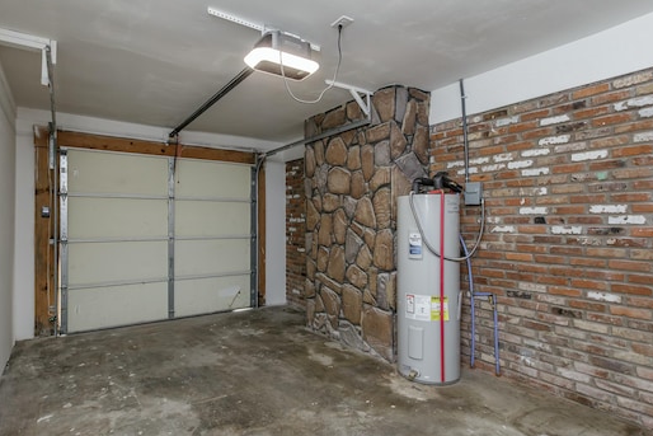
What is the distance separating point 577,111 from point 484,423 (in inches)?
88.0

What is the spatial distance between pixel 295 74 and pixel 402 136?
1295mm

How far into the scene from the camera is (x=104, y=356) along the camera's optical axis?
3.58 meters

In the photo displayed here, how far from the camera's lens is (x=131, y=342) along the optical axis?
4029 mm

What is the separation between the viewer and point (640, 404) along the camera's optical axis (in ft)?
8.24

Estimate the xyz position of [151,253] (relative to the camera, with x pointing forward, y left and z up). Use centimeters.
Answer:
(498, 236, -48)

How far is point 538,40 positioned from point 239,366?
11.6 ft

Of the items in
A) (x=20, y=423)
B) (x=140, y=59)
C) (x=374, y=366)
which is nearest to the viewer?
(x=20, y=423)

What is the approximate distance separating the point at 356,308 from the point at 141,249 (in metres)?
2.97

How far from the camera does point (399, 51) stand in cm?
292

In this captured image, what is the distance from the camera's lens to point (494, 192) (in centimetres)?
329

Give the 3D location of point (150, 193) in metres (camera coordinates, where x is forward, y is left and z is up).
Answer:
(4.96, 2.37, 0.32)

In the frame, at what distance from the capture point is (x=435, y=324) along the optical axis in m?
3.09

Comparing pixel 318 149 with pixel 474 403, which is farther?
pixel 318 149

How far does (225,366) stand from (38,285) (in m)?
2.54

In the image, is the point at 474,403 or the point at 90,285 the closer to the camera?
the point at 474,403

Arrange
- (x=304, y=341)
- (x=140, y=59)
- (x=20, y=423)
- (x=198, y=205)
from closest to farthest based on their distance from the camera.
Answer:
1. (x=20, y=423)
2. (x=140, y=59)
3. (x=304, y=341)
4. (x=198, y=205)

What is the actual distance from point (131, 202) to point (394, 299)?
3563 millimetres

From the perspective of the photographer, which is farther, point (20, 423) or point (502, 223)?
point (502, 223)

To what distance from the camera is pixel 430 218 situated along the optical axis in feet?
10.3

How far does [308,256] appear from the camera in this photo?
4.73 metres

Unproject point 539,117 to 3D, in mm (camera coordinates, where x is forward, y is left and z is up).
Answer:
(3014, -1614, 766)

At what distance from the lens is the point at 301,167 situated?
19.3 feet
